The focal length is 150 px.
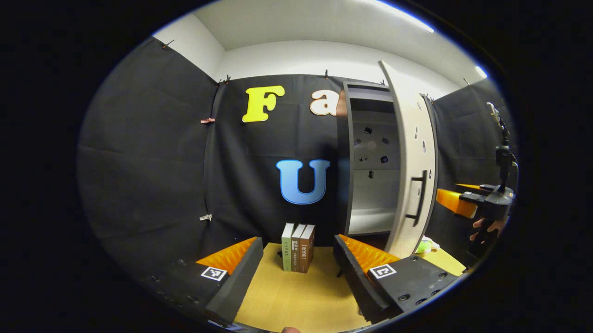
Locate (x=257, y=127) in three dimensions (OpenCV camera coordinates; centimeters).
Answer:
(-24.7, -30.6, 91.2)

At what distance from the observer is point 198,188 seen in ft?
2.488

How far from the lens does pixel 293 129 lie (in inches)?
36.01

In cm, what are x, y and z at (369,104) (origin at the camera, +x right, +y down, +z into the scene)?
(35.1, -34.3, 57.7)

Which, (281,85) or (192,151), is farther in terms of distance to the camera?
(281,85)

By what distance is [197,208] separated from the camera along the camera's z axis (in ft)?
2.373

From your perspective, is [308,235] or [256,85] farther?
[256,85]

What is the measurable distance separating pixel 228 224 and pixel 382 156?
1097mm

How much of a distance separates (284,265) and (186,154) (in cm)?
83.5

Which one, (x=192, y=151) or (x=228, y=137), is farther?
(x=228, y=137)

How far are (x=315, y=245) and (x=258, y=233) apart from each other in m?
0.402

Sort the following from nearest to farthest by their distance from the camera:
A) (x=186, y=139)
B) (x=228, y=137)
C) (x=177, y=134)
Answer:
(x=177, y=134) → (x=186, y=139) → (x=228, y=137)

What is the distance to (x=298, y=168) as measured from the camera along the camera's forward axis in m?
0.914

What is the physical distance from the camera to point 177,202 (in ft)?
1.881

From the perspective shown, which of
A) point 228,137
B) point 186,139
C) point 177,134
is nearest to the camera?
point 177,134

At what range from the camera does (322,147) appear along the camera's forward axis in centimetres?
90.9

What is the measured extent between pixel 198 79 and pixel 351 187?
1092 mm

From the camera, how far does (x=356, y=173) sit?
76.0cm

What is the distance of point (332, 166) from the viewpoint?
2.945ft

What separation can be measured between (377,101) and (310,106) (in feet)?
1.680

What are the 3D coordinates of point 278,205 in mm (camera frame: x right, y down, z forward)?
(-111, 264, 911)

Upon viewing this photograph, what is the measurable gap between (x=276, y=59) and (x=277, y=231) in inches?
60.79

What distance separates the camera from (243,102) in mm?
899
